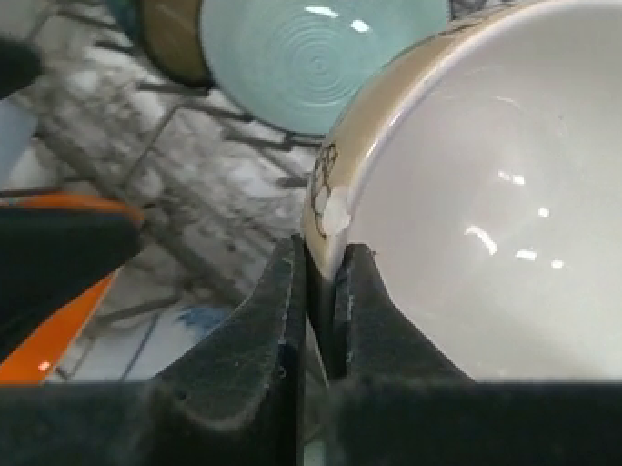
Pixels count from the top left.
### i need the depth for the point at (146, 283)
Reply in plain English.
Around 416 mm.

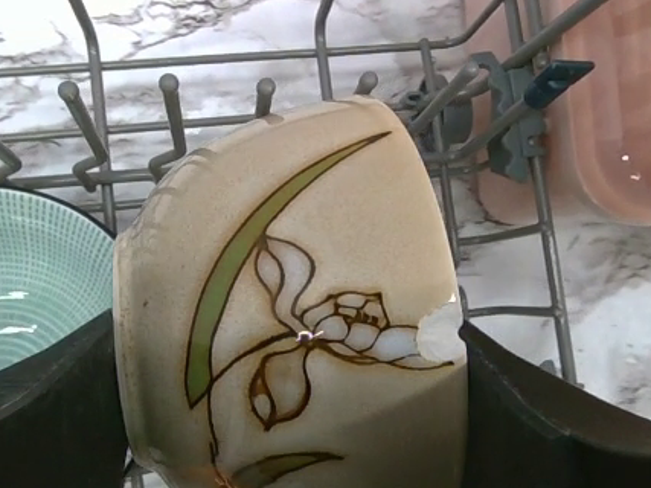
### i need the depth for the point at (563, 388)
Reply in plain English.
Around 92 mm.

